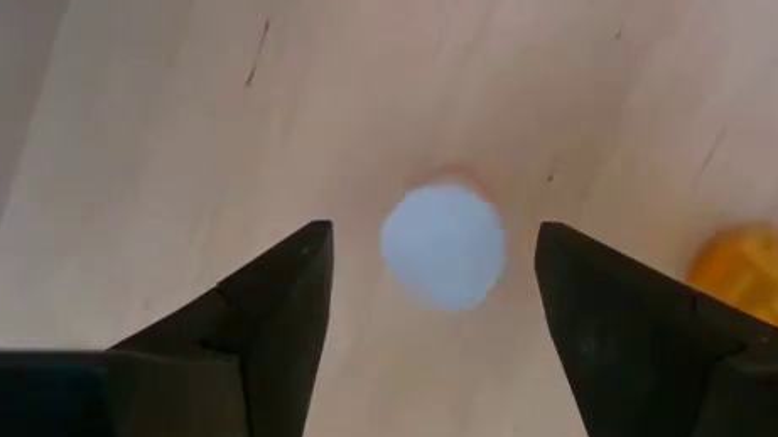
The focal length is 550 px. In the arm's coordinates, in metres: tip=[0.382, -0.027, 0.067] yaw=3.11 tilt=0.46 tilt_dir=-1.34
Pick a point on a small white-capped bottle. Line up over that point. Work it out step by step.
Small white-capped bottle: at (441, 243)
Where the gripper would land: (434, 254)
Error right in the image ≈ 0.001 m
Error up in the image ≈ 0.002 m
Image right, in the arm's axes = (cos(yaw), sin(yaw)) = (cos(3.11), sin(3.11)) = (-1.000, 0.032)
Image up, in the arm's axes = (-sin(yaw), cos(yaw)) = (-0.032, -1.000)
Move = error right × image right + error up × image up = 0.001 × (-1.000, 0.032) + 0.002 × (-0.032, -1.000) = (-0.001, -0.002) m
New position = tip + move = (0.382, -0.027) + (-0.001, -0.002) = (0.381, -0.029) m
Distance to move = √((-0.001)² + (-0.002)²) = 0.002 m
Lined up to begin with (within 0.02 m)? 0.002 < 0.02, so yes
